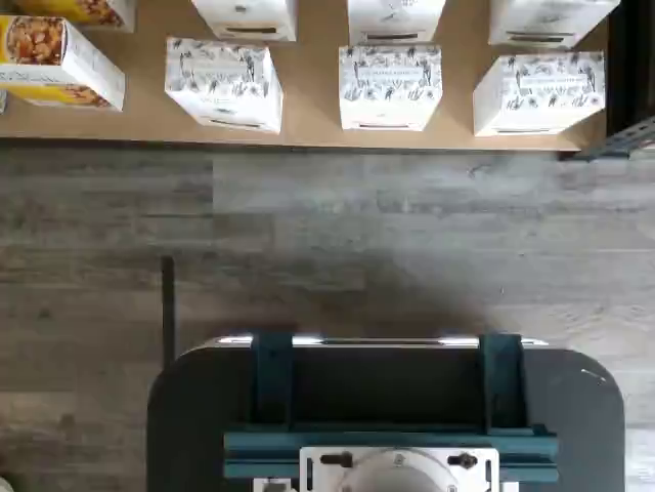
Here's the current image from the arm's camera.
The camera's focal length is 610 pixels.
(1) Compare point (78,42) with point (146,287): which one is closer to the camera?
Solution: Point (78,42) is nearer.
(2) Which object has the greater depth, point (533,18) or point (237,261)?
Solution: Point (237,261), I'd say.
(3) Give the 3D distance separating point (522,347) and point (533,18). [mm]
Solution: 451 millimetres or so.
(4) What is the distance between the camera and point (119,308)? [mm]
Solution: I'd estimate 1011 millimetres.
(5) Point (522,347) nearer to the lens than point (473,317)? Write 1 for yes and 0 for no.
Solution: 1
